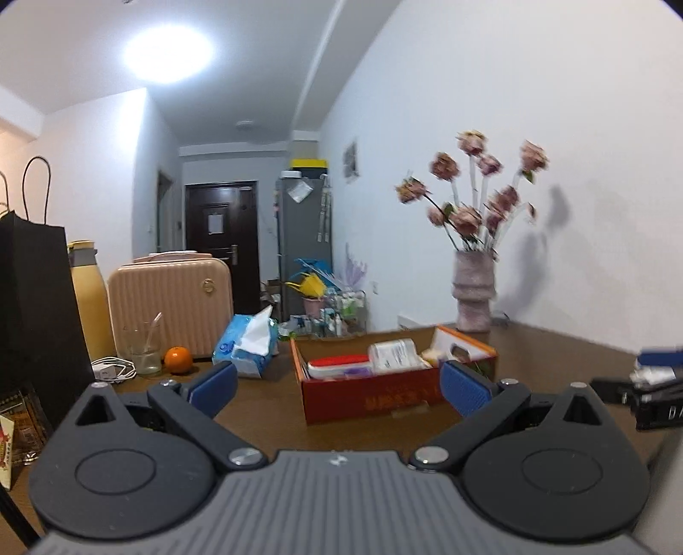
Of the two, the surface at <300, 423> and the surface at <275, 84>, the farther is the surface at <275, 84>.
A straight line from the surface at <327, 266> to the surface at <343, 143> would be 1.19 meters long.
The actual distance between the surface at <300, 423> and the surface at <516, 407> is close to 0.41 meters.
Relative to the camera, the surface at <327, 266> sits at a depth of 3.08 meters.
